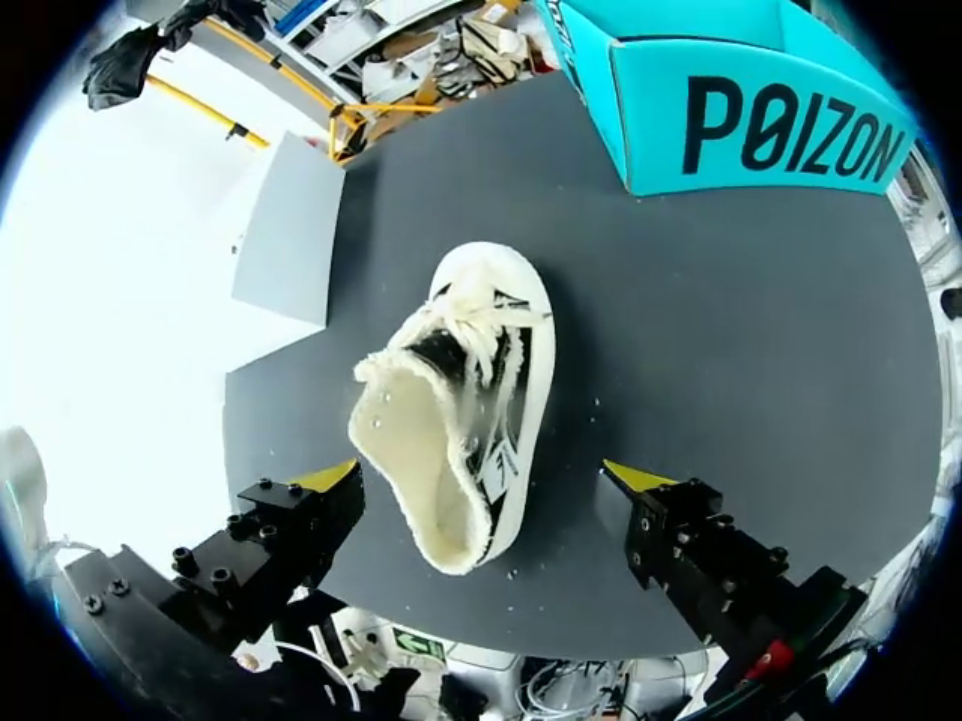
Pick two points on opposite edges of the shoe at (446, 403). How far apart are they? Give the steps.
Physical size ≈ 12.3 cm
Edge pixels: (363, 386), (540, 423)
Size in the image = √((540 − 363)² + (423 − 386)²) = 181 px
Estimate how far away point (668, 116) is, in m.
0.140
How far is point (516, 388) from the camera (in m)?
0.207
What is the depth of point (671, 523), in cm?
6.1
